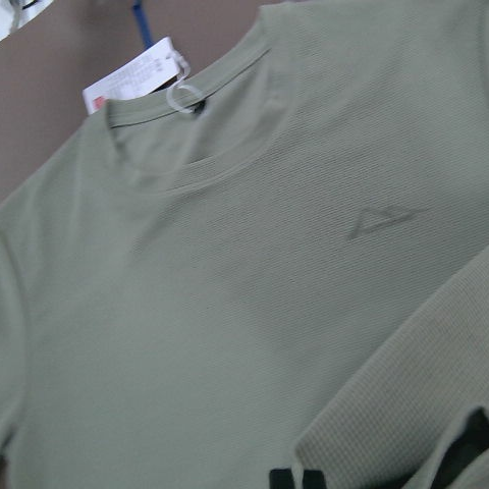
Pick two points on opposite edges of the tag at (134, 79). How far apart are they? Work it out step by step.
Real size ≈ 9.9 cm
Edge pixels: (87, 110), (173, 55)
Size in the image = sqrt((173 - 87)^2 + (110 - 55)^2) = 102 px
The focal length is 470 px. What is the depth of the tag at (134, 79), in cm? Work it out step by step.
Distance from the camera = focal length * real size / size in the image = 470 * 9.9 / 102 = 45.6 cm
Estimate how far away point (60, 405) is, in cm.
41.1
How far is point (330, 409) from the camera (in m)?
0.19
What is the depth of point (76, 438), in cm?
40.0
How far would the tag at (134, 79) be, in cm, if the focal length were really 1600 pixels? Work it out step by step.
Distance from the camera = focal length * real size / size in the image = 1600 * 9.9 / 102 = 155.3 cm
